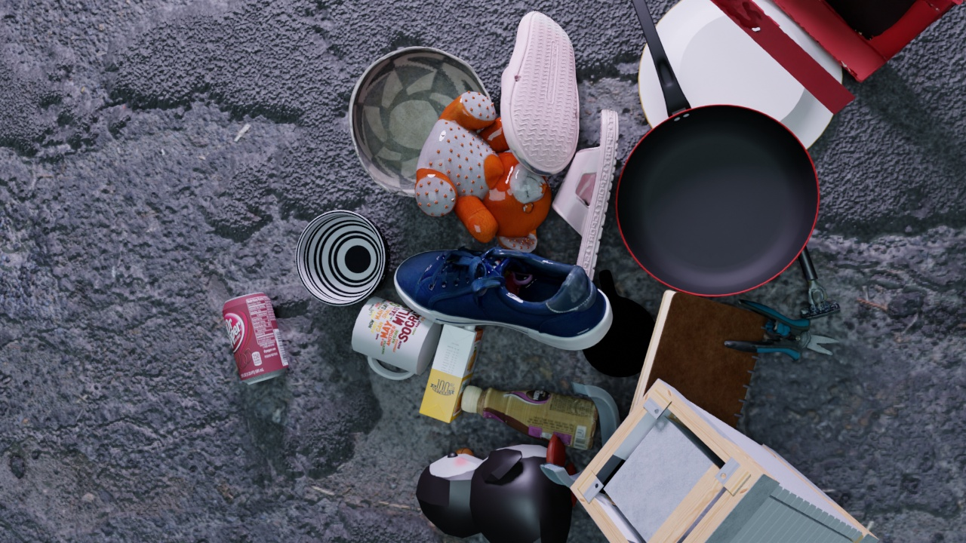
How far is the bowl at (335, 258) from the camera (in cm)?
89.4
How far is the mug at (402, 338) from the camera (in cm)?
88.4
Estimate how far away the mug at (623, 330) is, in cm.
80.7
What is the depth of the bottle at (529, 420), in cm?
84.7
